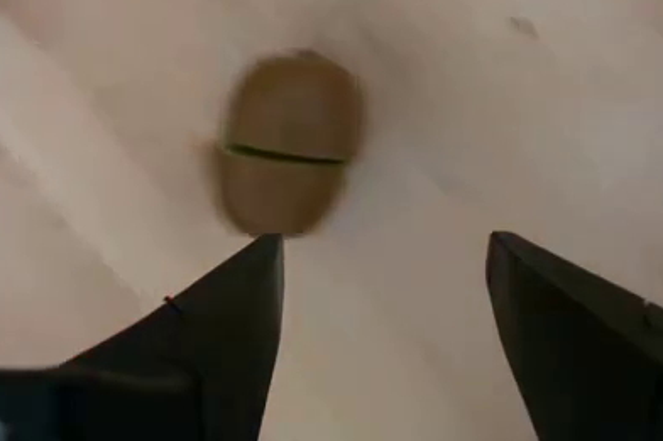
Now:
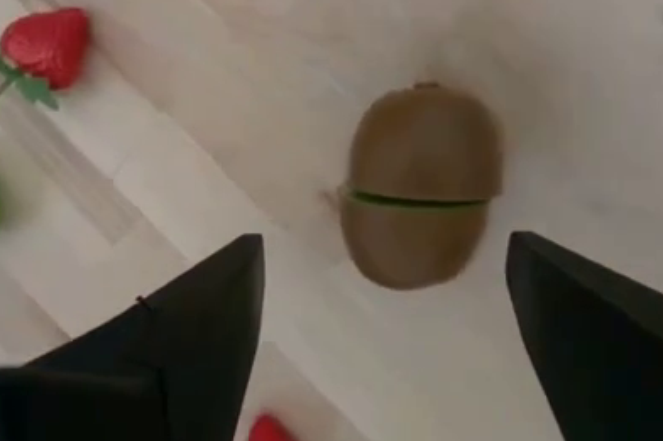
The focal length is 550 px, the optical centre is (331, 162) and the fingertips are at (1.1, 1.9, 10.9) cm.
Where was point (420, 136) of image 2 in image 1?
[293, 95]
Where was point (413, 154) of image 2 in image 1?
[289, 114]
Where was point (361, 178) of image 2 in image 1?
[238, 132]
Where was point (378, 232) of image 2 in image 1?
[248, 183]
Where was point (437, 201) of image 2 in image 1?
[304, 157]
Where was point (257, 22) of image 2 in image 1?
out of view
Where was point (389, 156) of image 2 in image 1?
[268, 114]
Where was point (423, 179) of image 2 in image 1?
[294, 137]
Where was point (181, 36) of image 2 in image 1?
out of view
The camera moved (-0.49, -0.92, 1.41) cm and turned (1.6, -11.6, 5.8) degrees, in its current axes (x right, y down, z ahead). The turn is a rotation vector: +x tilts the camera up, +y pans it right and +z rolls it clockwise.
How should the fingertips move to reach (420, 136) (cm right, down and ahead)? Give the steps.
In image 1: (293, 95)
Lens distortion: small
Corrected for the turn = (293, 95) rotated by (-1.6, 11.6, -5.8) degrees = (399, 109)
Shift in y = 109 − 136 = -27 px
Pixels from centre = 109 − 162 = -53 px
Depth = (focal length × move down − pixels from centre × move ahead) / shift = (550 × (-0.92) − (-53) × 1.41) / (-27) = (-506 − (-74.73)) / (-27) = -431.27 / (-27) = 16.0 cm
Right of the camera = (x − centre x) × depth / focal length = (420 − 331) × 16.0 / 550 = 2.6 cm
Down from the camera = (y − centre y) × depth / focal length = (136 − 162) × 16.0 / 550 = -0.8 cm
From the fingertips = (right, down, depth) − fingertips = (2.6, -0.8, 16.0) − (1.1, 1.9, 10.9) = (1.5, -2.7, 5.1) cm
Between the fingers? no
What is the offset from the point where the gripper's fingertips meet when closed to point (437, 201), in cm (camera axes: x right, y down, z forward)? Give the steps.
In image 1: (304, 157)
Lens distortion: small
Corrected for the turn = (304, 157) rotated by (-1.6, 11.6, -5.8) degrees = (416, 170)
Shift in y = 170 − 201 = -31 px
Pixels from centre = 170 − 162 = 8 px
Depth = (focal length × move down − pixels from centre × move ahead) / shift = (550 × (-0.92) − 8 × 1.41) / (-31) = (-506 − 11.28) / (-31) = -517.28 / (-31) = 16.7 cm
Right of the camera = (x − centre x) × depth / focal length = (437 − 331) × 16.7 / 550 = 3.2 cm
Down from the camera = (y − centre y) × depth / focal length = (201 − 162) × 16.7 / 550 = 1.2 cm
From the fingertips = (right, down, depth) − fingertips = (3.2, 1.2, 16.7) − (1.1, 1.9, 10.9) = (2.1, -0.7, 5.8) cm
Between the fingers? no
